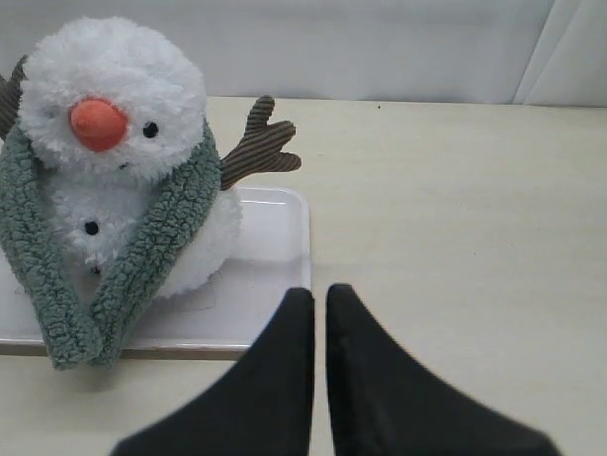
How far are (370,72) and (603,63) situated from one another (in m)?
0.32

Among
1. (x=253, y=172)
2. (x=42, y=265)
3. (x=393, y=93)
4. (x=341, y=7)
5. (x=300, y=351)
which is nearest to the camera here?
(x=300, y=351)

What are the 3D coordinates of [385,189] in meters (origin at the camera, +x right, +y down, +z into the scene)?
(0.085, -0.040, 0.507)

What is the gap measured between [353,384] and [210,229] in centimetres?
26.9

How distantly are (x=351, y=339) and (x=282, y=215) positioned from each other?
0.37 meters

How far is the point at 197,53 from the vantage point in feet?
2.12

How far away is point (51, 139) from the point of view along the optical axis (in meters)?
0.27

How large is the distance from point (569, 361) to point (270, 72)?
1.647 ft

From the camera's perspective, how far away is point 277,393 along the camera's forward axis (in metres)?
0.07

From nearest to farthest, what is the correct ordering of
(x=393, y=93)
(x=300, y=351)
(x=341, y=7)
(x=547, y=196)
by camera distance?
1. (x=300, y=351)
2. (x=547, y=196)
3. (x=341, y=7)
4. (x=393, y=93)

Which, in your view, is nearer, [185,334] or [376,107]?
[185,334]

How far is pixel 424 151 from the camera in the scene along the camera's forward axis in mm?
579

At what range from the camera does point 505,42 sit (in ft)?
2.18

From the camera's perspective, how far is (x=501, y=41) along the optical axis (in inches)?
26.12

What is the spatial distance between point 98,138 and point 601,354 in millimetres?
361

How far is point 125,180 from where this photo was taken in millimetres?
286

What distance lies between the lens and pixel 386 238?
0.44 meters

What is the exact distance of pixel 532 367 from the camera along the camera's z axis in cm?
34.0

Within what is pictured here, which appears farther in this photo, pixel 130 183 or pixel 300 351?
pixel 130 183

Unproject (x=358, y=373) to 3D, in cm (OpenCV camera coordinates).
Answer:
(0.9, 2.3, 7.7)

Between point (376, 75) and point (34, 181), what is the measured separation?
0.51 metres

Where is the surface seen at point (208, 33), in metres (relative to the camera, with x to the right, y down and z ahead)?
(-0.125, -0.255, 0.631)
